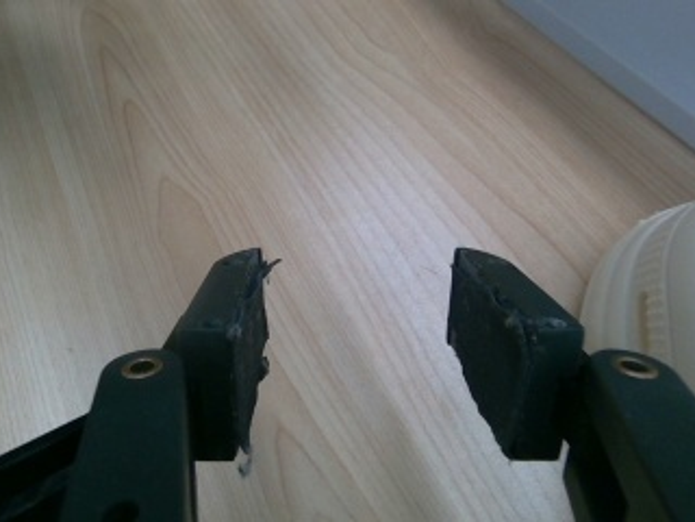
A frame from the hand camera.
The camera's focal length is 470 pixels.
<question>The spot at [433, 46] to the spot at [687, 66], how far? Use inches.</question>
<answer>4.3</answer>
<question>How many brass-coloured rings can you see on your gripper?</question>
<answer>Two.</answer>
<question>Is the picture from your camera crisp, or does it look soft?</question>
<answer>It looks somewhat soft and grainy, though the main shapes are still clear.</answer>
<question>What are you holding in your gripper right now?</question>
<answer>Nothing, it's empty.</answer>
